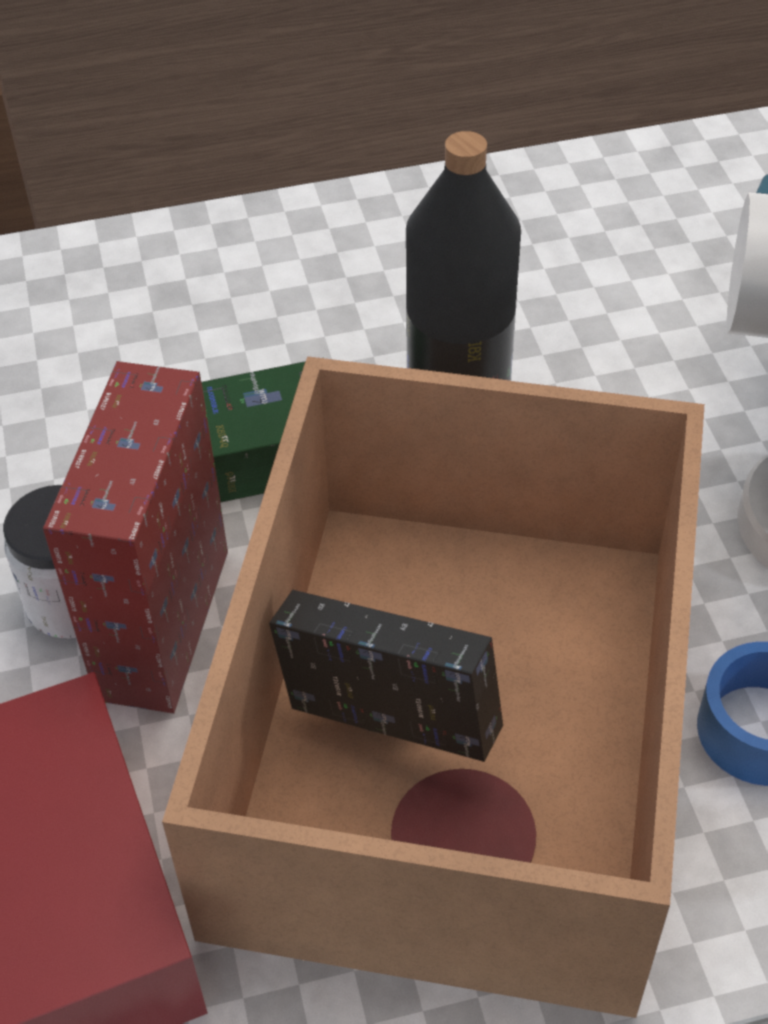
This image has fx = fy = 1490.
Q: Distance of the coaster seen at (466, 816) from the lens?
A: 106.6 centimetres
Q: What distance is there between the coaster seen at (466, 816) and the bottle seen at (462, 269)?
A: 40.0 centimetres
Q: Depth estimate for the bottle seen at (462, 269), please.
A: 110.5 centimetres
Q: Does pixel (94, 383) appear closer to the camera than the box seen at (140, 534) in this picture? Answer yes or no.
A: no
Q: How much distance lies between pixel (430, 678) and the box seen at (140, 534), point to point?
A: 21.5 centimetres
